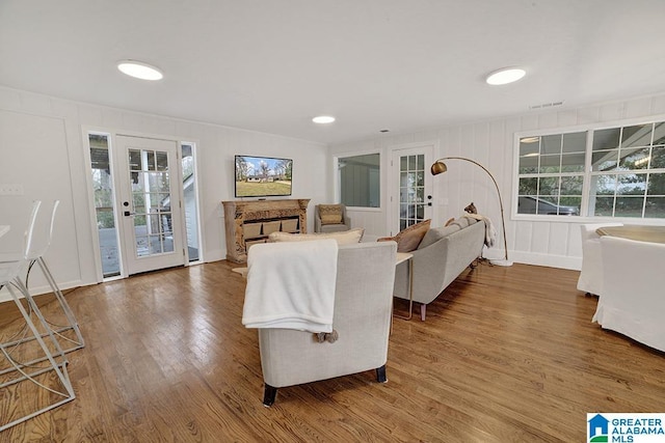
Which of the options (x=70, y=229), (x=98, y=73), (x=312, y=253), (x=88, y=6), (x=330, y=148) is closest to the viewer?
(x=312, y=253)

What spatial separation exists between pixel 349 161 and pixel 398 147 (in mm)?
1360

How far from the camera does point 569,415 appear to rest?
140 centimetres

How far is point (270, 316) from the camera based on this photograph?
1286 millimetres

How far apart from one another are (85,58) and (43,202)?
190 cm

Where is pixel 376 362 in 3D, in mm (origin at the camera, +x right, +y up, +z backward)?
(259, -828, -1619)

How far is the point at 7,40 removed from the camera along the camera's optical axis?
199 centimetres

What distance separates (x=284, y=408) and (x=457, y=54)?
282 centimetres

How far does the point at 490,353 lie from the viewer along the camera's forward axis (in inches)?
76.9

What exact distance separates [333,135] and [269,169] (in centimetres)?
143

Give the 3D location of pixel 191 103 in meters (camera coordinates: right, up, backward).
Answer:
(-1.74, 1.46, -3.42)

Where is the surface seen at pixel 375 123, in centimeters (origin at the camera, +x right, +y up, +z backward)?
(72, 162, -458)

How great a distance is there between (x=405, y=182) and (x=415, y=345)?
388 cm

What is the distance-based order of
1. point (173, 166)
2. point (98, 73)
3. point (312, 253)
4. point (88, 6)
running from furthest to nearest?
1. point (173, 166)
2. point (98, 73)
3. point (88, 6)
4. point (312, 253)

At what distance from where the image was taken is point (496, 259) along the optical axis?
4426 mm

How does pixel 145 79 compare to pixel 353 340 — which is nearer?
pixel 353 340

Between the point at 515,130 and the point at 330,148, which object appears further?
the point at 330,148

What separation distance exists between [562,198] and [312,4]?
171 inches

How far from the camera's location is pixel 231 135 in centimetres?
475

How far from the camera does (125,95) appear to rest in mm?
3145

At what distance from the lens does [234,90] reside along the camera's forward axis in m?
3.01

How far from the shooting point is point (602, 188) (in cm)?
378

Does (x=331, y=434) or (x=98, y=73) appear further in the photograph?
(x=98, y=73)
